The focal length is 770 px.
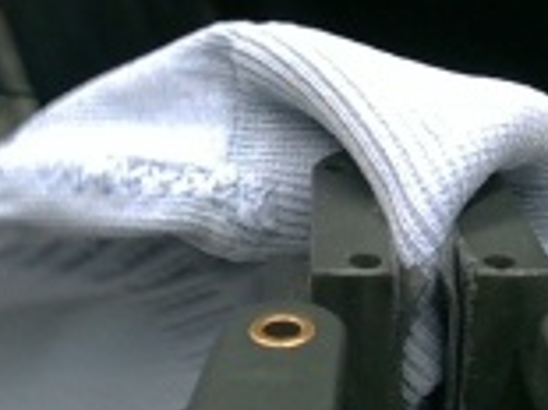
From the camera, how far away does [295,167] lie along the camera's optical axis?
0.119m

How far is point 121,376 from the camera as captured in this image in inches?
6.60

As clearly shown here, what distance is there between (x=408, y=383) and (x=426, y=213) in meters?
0.021

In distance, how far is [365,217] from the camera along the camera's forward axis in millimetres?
94

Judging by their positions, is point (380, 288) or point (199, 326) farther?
point (199, 326)

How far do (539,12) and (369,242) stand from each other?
3.886 ft

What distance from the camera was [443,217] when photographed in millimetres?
94

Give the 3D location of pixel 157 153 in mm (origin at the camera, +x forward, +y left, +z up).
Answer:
(122, 18, 8)

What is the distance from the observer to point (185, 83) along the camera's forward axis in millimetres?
125

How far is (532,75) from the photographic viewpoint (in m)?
1.211

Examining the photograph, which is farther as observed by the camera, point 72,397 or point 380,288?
point 72,397

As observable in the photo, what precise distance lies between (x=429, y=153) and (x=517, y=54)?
3.935ft

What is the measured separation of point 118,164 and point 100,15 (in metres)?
2.375

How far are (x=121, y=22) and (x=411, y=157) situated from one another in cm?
245.3

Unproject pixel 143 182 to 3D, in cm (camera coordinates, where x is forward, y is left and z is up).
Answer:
(12.0, 2.0, 0.3)

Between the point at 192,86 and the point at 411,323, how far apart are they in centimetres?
5.5

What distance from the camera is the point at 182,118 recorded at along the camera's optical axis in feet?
0.415

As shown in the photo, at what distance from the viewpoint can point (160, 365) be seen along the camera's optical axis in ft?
0.543

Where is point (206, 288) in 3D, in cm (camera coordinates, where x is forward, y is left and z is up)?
(15.4, 1.3, -1.7)

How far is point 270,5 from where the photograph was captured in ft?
4.991
